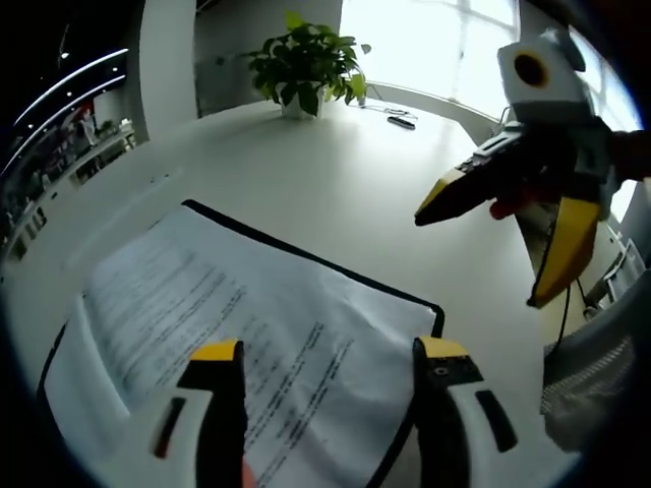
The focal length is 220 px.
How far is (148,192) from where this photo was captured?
26.6 centimetres

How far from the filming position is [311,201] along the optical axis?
0.247 meters

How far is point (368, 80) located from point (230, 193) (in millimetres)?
2201

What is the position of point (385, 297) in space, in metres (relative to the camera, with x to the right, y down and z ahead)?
(0.042, 0.039, 0.151)

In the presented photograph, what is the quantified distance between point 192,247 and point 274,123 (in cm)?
51.7

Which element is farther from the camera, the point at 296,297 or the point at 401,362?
the point at 296,297

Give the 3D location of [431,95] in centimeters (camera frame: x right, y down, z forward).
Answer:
(99.7, -143.6, 151.9)

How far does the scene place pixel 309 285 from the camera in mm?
152

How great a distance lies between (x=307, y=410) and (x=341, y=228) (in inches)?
6.54

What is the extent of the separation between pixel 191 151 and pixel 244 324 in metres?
0.460

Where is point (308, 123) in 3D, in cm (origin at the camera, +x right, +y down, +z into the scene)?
(-5.6, -34.4, 54.3)

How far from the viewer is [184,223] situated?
204mm

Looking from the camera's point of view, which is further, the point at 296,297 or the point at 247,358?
the point at 296,297

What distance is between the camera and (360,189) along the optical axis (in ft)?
0.901

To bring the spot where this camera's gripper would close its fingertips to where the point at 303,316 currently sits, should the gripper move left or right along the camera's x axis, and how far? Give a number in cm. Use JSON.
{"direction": "left", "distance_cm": 2.0}

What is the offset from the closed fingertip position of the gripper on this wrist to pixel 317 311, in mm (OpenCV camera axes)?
(-10, -14, 22)

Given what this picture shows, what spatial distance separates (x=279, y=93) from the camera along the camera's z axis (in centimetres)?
48.3

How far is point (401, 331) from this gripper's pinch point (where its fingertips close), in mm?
46

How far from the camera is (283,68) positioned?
444 millimetres

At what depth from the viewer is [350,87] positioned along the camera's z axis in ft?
1.848

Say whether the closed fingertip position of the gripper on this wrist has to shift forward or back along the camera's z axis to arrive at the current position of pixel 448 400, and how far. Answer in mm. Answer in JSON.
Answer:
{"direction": "back", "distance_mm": 64}

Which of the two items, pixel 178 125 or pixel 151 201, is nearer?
pixel 151 201

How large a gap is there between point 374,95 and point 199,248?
2.222m

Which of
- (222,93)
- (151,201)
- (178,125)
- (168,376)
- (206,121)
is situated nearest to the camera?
(168,376)

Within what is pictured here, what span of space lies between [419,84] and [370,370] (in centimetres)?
232.6

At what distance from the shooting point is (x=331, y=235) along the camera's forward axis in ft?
0.680

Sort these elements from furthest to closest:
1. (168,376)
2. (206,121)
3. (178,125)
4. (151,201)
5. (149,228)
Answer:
(178,125) > (206,121) > (151,201) > (149,228) > (168,376)
